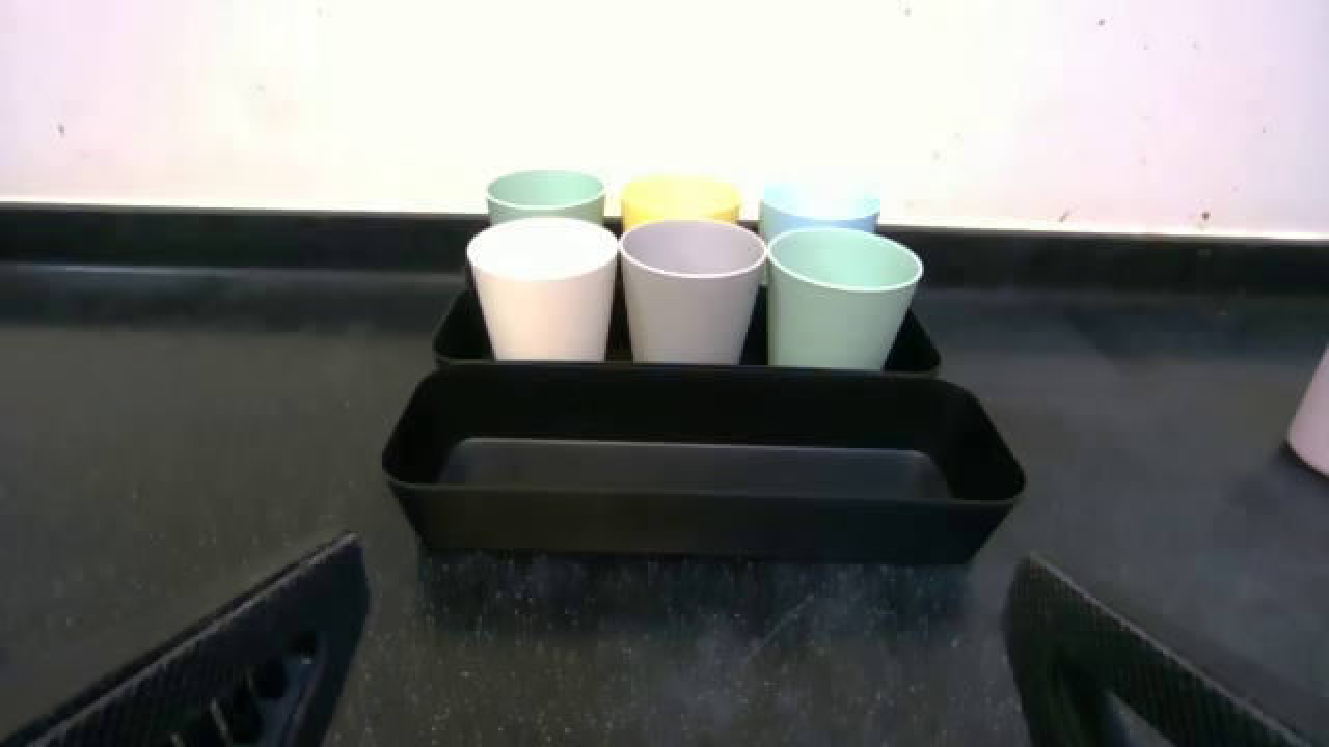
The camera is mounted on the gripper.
Prompt: I need the width of the white cup at (x=543, y=258). Use m. Roughly is fine.
Response: 0.07

Prompt: Give me the longest visible dimension of the black tray at (x=592, y=457). Use m. Roughly is fine.
Response: 0.27

Prompt: Which of the yellow cup at (x=661, y=198) and the black tray at (x=592, y=457) is at the front, depth-wise?
Response: black tray

